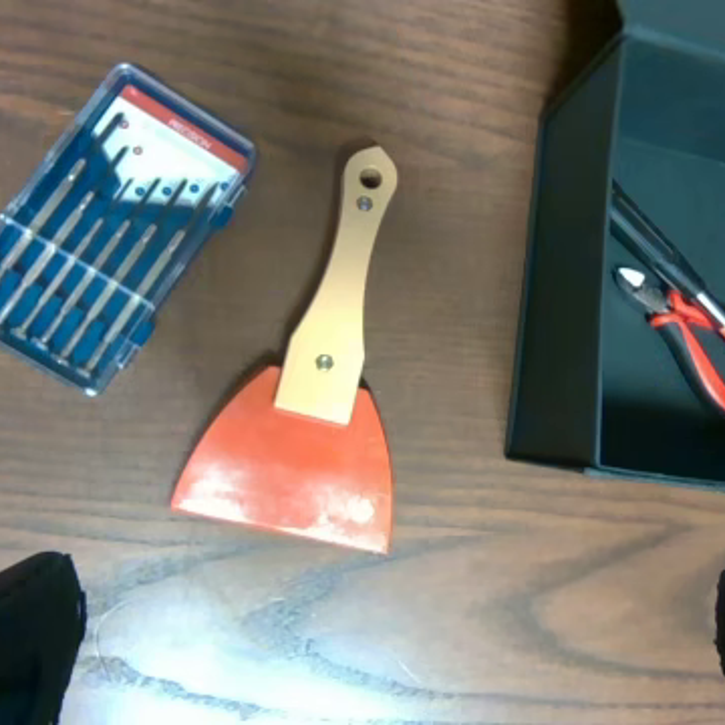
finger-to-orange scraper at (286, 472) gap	195 mm
